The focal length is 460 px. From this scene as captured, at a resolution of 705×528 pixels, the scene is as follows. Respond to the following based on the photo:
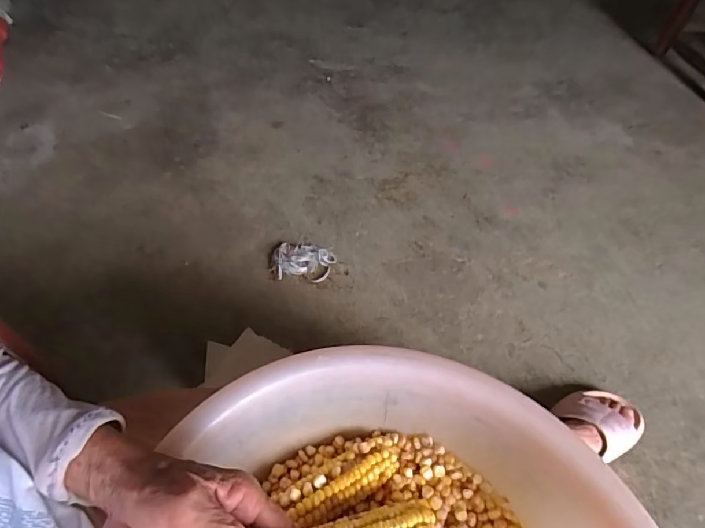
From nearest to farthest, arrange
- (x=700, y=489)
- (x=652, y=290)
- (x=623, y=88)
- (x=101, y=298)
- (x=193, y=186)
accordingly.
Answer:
(x=700, y=489), (x=101, y=298), (x=652, y=290), (x=193, y=186), (x=623, y=88)

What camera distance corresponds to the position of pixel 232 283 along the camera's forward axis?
0.92 meters

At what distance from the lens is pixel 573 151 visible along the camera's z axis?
1234 mm

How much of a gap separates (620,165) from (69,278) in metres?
1.31

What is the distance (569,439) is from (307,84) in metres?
1.32

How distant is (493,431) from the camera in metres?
0.39

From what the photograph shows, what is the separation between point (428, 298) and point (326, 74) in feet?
2.87

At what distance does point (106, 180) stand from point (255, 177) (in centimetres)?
38.3

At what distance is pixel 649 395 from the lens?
0.84 m

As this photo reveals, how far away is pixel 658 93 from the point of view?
146.5cm

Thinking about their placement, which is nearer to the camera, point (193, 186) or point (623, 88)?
point (193, 186)

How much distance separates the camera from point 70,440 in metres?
0.27

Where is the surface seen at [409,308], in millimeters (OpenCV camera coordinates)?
(107, 86, 919)

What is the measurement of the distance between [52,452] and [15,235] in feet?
3.12

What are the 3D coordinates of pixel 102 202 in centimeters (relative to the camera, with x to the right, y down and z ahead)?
(-60.4, -14.9, 106.2)

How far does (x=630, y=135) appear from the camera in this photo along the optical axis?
1.31m

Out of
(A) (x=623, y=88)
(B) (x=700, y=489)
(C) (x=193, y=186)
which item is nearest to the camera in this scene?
(B) (x=700, y=489)

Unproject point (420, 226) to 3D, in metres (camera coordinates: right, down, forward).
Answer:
(0.148, -0.083, 1.047)

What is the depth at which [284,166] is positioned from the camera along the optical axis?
3.764 ft

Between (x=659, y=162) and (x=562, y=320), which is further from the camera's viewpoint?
(x=659, y=162)

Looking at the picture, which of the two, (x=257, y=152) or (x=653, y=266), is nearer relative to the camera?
(x=653, y=266)

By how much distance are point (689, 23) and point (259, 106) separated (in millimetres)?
1375

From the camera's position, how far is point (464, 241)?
1.05 m
